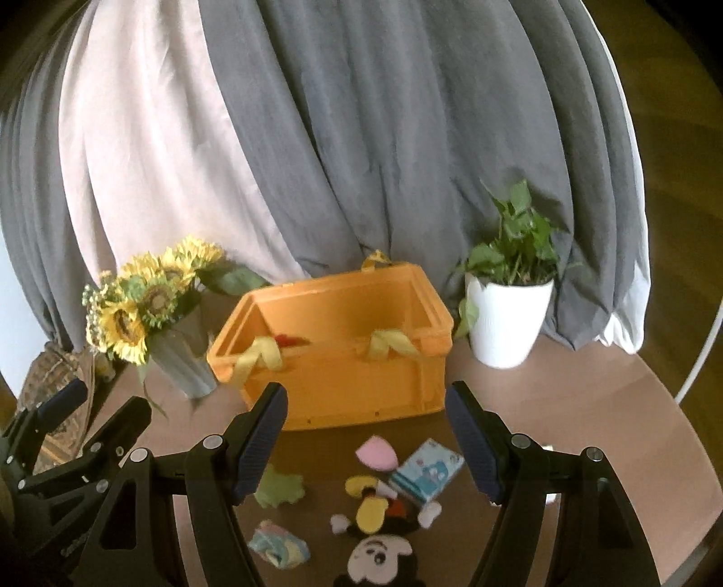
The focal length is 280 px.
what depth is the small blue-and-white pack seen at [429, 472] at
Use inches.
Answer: around 10.0 inches
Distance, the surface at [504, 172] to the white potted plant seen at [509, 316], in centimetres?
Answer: around 22.3 centimetres
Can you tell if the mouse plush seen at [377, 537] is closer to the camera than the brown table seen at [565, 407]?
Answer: yes
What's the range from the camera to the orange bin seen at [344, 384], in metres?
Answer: around 0.325 metres
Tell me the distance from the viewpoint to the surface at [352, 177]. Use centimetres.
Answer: around 40.1 centimetres
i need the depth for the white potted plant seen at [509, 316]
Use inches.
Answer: around 13.4 inches
